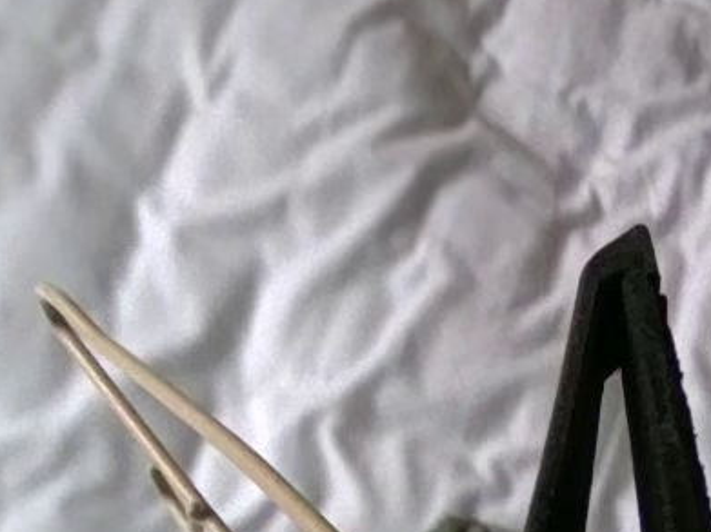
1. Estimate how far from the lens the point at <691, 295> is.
I'd say 0.530 metres.
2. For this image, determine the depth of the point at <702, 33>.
I'd say 0.572 metres.
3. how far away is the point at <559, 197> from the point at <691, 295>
It comes to 0.078 metres.
